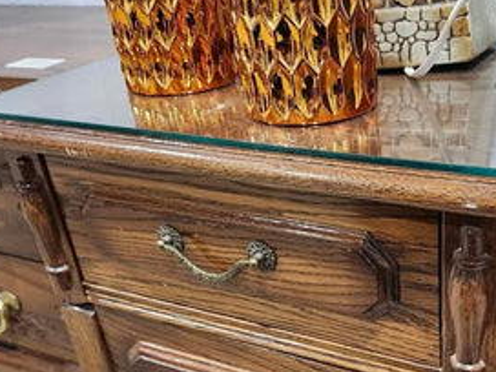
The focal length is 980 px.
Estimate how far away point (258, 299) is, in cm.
98.1
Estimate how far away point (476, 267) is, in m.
0.828
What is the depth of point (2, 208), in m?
1.406
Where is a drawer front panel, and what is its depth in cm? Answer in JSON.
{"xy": [296, 274], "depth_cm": 93.8}
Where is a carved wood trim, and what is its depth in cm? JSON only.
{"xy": [473, 310], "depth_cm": 85.0}
